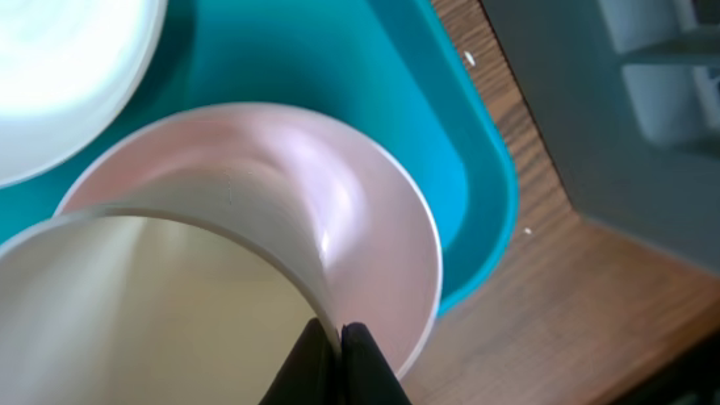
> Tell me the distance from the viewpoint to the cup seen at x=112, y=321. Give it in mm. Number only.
119
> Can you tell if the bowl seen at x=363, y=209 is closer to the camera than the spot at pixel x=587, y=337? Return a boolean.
true
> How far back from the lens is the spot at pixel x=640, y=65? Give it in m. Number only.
0.122
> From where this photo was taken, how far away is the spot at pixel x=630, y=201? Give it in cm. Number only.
16.8
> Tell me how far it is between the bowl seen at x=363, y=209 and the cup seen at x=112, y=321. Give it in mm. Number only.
87
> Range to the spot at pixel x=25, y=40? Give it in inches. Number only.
4.9
